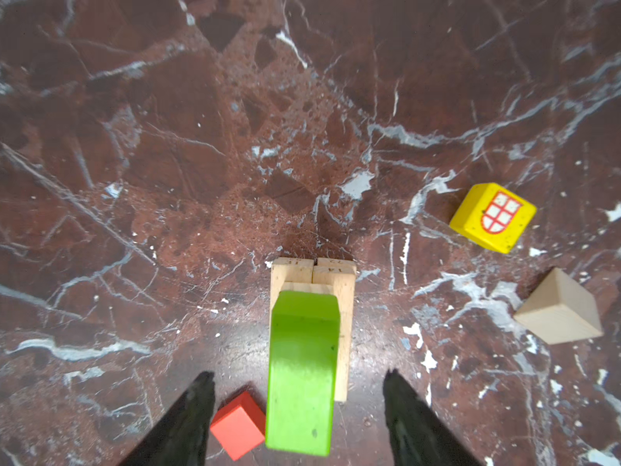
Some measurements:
- Compute the depth of the point at [199, 183] in camera coordinates.
- Around 18.0 centimeters.
- Compute the depth of the point at [120, 124] in camera coordinates.
- Around 17.8 centimeters.
- Compute the depth of the point at [595, 252] in camera coordinates.
- Around 17.5 centimeters.
- Compute the depth of the point at [284, 279] in camera coordinates.
- Around 15.5 centimeters.
- Compute the depth of the point at [40, 296] in camera coordinates.
- Around 19.4 centimeters.
- Compute the depth of the point at [496, 316] in camera coordinates.
- Around 18.1 centimeters.
- I'm checking: the point at [107, 319] further than 40 centimeters from the camera?
- No.
- what is distance between the point at [496, 316] and the point at [40, 296]
- I get 33.8 centimeters.
